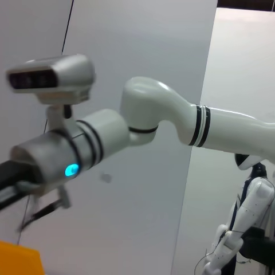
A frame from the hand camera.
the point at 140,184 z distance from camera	86.8 centimetres
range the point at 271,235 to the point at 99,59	157.6 centimetres
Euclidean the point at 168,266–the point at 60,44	64.5 centimetres
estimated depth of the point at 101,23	97.5 centimetres
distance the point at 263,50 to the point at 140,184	221.3 centimetres
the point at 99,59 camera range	95.3 centimetres
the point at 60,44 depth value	96.8 centimetres
